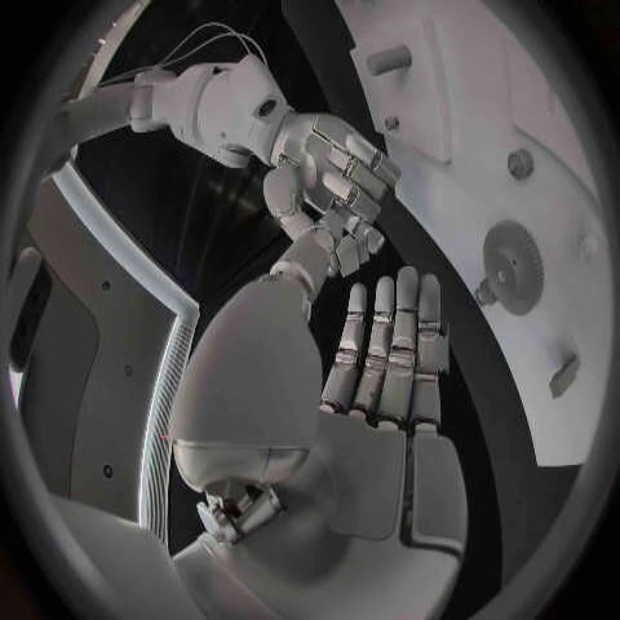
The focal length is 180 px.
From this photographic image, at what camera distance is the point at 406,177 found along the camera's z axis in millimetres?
231

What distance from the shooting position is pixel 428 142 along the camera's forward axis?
0.123 meters

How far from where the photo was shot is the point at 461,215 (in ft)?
0.456

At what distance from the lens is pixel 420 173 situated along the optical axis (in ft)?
0.608
